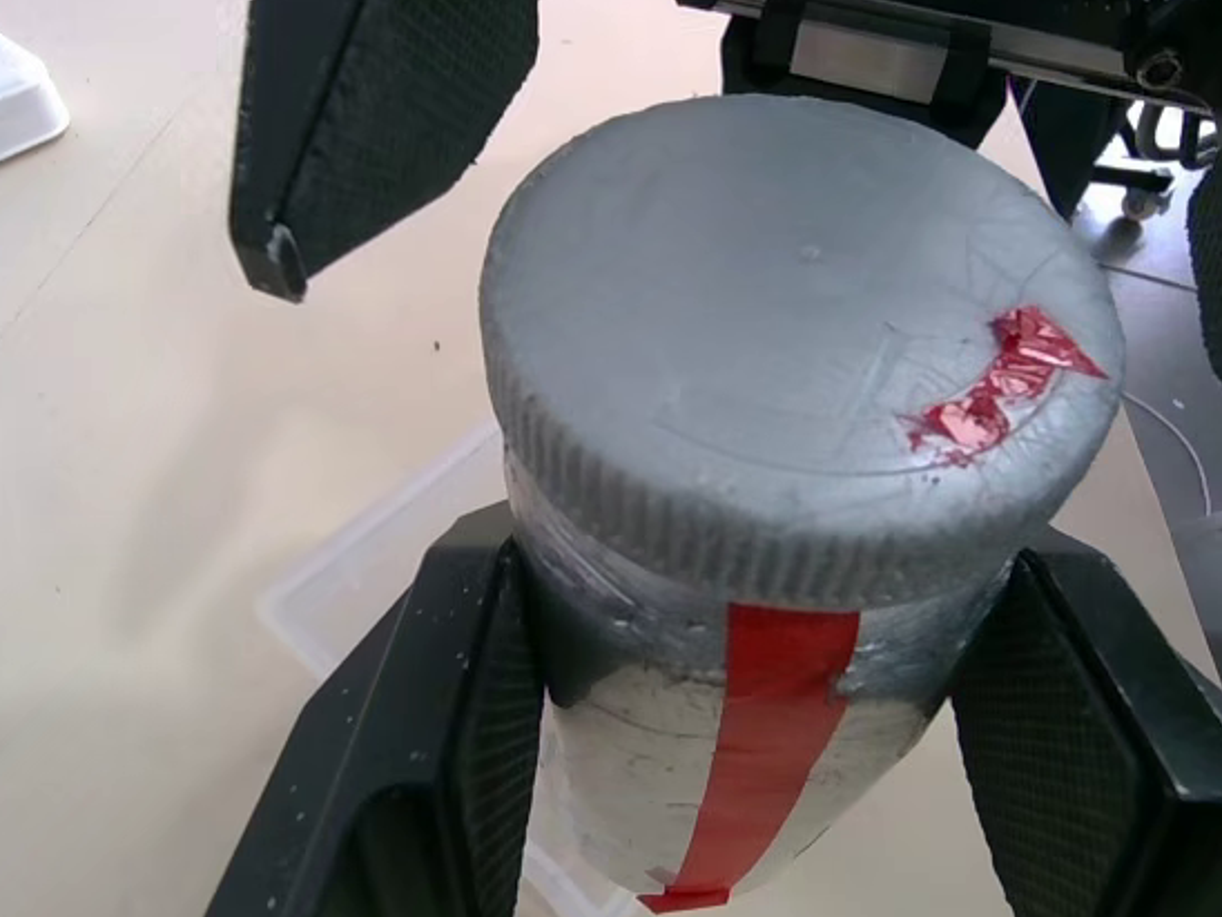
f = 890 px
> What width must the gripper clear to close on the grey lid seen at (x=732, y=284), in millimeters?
46 millimeters
